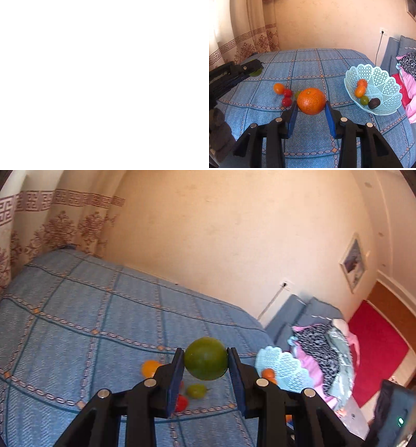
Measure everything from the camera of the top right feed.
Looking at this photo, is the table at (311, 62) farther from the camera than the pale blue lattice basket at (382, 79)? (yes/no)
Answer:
yes
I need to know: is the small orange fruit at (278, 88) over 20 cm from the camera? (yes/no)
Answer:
yes
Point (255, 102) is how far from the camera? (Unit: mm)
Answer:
About 238 mm from the camera.
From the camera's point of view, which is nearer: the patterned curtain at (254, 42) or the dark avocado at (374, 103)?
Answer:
It's the dark avocado.
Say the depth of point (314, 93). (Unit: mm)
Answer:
Depth: 111 mm.
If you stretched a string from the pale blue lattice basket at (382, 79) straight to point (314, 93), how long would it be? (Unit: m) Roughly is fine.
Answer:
That's roughly 0.31 m.
